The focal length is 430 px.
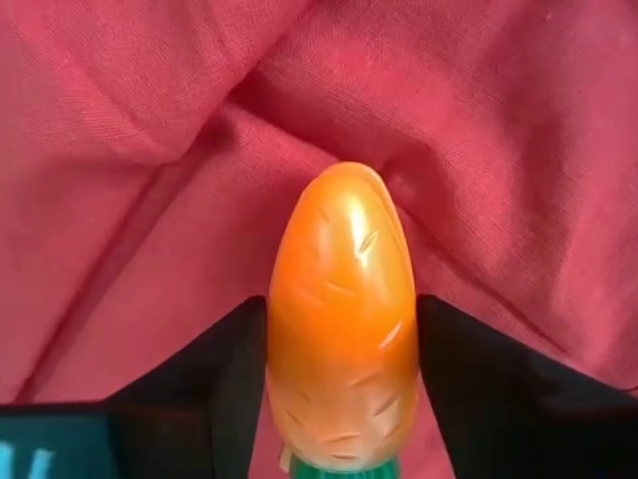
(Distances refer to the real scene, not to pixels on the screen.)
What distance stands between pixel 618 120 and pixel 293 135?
0.070 metres

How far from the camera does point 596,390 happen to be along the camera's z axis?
61 mm

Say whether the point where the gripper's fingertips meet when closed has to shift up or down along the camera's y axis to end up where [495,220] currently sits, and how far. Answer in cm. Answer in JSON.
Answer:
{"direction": "up", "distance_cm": 2.3}

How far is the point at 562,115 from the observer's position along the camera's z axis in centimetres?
9.3

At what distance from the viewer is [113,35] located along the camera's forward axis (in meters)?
0.090

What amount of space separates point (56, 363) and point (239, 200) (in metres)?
0.088

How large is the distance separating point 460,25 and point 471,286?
6.1 cm

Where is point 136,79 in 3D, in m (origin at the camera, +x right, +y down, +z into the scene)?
(-0.039, -0.034, 0.090)

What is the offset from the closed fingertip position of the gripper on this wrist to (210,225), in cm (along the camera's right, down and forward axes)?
(-3.5, -2.2, 0.1)

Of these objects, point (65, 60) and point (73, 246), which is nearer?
point (65, 60)

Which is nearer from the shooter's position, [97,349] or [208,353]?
[208,353]

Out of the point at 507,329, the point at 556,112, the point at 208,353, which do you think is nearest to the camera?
the point at 208,353

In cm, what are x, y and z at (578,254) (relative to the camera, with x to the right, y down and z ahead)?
(6.2, 0.4, 10.3)

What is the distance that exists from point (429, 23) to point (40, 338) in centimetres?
14.3

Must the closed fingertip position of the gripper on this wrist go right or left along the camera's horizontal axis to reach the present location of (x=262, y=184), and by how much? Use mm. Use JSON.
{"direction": "left", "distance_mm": 21}

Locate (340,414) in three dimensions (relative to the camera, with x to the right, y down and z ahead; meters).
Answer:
(0.005, 0.037, 0.091)

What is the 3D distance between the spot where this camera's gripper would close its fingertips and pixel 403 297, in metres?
0.023

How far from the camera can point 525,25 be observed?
0.089 m

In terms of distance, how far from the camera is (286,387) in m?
0.095

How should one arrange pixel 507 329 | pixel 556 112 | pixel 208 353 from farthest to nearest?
pixel 507 329 → pixel 556 112 → pixel 208 353

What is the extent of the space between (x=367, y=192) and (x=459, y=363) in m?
0.037

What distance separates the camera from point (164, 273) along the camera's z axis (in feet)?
0.384

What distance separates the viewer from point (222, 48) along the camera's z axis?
86 mm

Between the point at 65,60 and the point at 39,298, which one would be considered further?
the point at 39,298

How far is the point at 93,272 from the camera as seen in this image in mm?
123

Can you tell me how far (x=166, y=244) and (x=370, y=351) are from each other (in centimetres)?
6.1

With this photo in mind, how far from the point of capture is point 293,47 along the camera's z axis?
0.092 m
